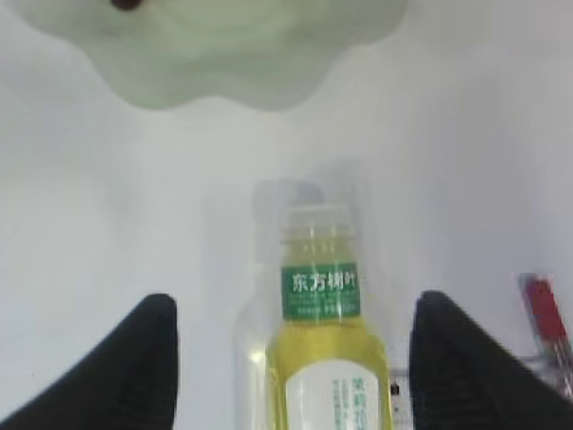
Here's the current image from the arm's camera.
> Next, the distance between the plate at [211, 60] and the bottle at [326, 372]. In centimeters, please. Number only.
19.0
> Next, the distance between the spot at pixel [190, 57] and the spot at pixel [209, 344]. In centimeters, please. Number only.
16.7
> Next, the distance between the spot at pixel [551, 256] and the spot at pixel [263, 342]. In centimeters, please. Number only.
17.8
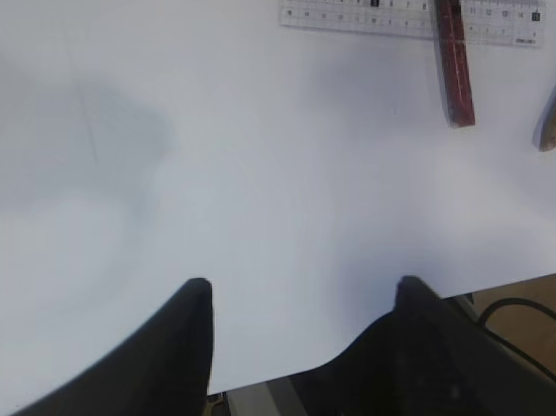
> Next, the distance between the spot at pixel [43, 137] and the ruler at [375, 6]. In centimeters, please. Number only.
20.6
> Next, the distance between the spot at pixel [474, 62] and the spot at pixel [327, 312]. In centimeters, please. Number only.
18.7
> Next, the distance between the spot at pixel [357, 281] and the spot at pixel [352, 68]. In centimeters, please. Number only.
13.3
